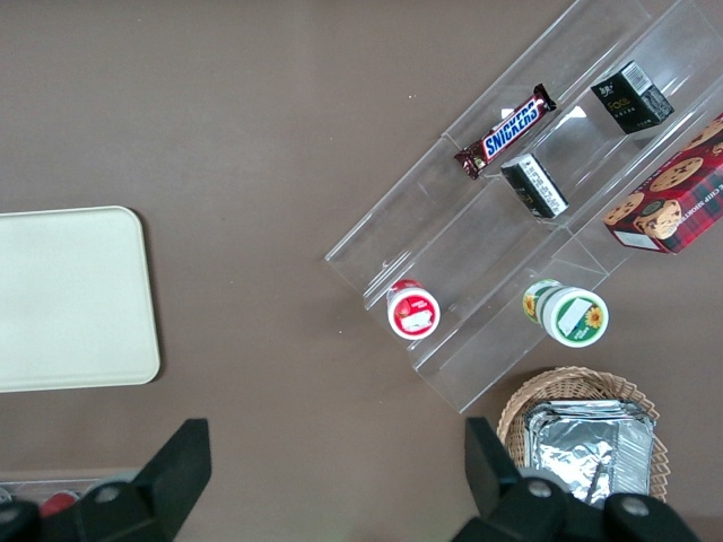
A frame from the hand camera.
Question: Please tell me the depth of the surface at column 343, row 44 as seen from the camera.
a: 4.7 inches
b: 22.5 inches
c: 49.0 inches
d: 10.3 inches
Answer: b

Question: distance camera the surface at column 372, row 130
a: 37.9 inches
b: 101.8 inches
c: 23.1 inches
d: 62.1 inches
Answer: c

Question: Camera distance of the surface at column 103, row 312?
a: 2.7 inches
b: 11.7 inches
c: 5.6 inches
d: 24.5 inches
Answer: d

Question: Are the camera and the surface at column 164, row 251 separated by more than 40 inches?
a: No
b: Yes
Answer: a

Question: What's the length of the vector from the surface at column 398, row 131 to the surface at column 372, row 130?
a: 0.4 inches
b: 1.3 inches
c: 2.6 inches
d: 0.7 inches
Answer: b

